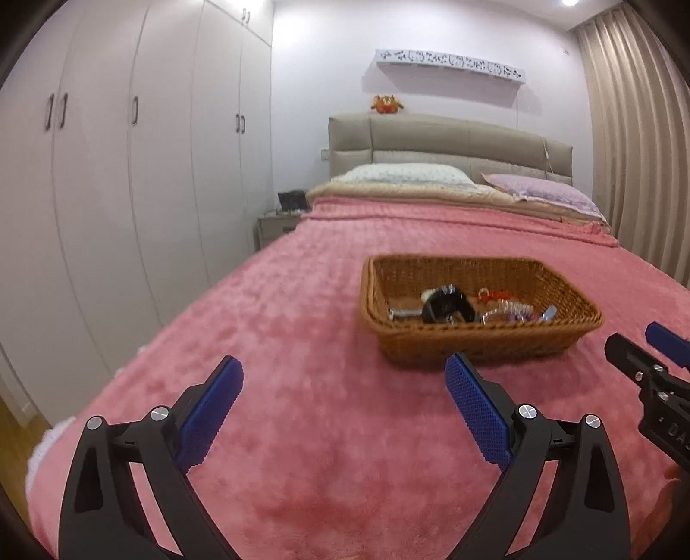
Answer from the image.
* **the pink blanket at [302, 344] distance from lens:** 28.7 centimetres
* **deeper of the surface at [513, 413] and the brown wicker basket at [483, 340]:** the brown wicker basket at [483, 340]
* **Euclidean the black watch at [444, 303]–the surface at [298, 88]:** 213.3 centimetres
* **the black watch at [444, 303] or the nightstand at [276, 224] in front:** the black watch
* **depth to the surface at [430, 200]:** 113.4 centimetres
